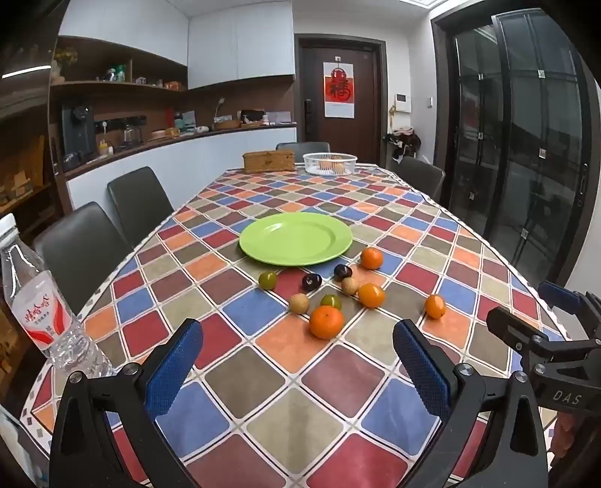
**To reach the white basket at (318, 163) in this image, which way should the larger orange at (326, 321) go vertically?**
up

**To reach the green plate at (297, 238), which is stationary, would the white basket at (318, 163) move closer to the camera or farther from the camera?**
closer

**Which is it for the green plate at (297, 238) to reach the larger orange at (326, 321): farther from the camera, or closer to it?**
closer

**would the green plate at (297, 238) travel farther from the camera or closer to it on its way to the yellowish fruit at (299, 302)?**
closer

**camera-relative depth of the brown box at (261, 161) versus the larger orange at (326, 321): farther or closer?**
farther

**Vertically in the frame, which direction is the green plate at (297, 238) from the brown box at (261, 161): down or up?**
down

